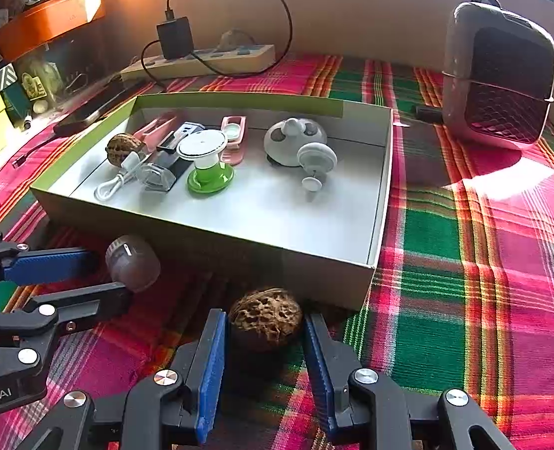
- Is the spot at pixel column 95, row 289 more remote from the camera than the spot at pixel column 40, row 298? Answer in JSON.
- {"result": true}
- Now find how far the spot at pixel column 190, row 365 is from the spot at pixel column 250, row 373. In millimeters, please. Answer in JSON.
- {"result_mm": 46}
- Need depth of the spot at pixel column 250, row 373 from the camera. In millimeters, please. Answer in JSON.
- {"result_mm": 119}
